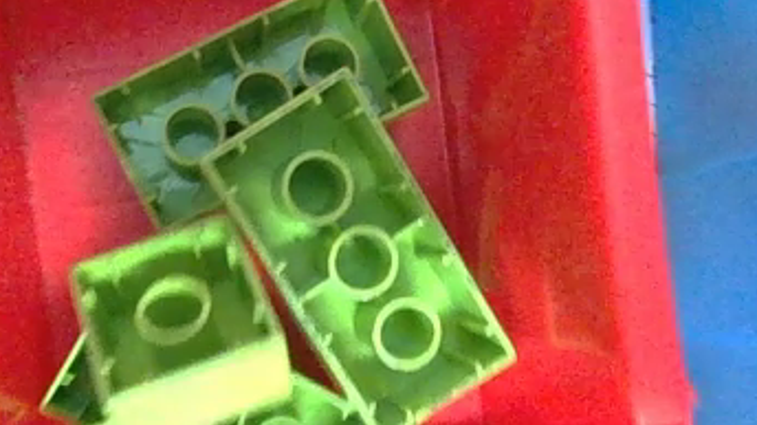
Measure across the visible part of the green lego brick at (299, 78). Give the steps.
True size: about 6.3 cm
Endpoints: (124, 167), (395, 30)
Size in the image = sqrt((395 - 124)^2 + (167 - 30)^2) = 304 px
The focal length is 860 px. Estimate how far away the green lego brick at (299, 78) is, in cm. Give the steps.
Depth = focal length * true size / size in the image = 860 * 6.3 / 304 = 17.8 cm
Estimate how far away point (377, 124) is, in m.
0.156
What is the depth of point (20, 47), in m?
0.192
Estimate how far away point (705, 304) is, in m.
0.178
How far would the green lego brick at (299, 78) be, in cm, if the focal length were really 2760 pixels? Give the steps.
Depth = focal length * true size / size in the image = 2760 * 6.3 / 304 = 57.2 cm
